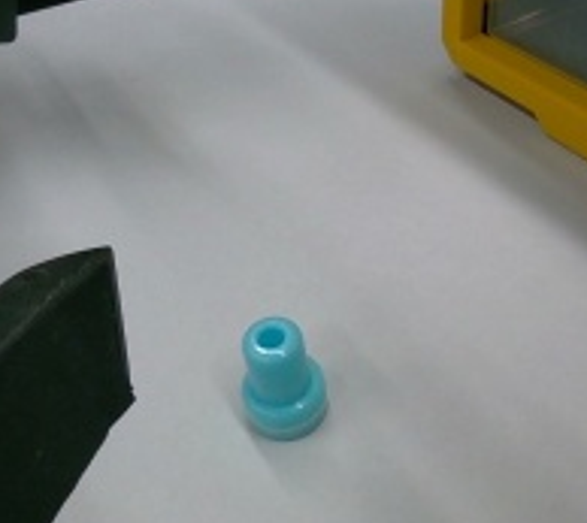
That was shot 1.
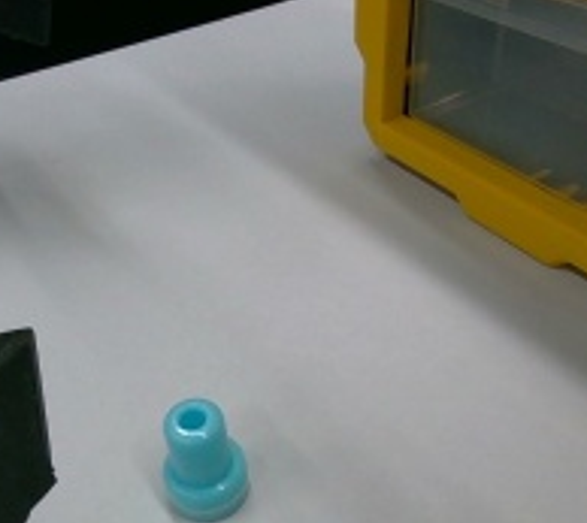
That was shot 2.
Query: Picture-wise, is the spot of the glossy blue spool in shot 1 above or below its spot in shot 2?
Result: above
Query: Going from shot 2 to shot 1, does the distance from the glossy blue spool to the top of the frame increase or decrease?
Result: decrease
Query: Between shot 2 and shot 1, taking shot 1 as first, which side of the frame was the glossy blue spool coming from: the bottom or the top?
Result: the top
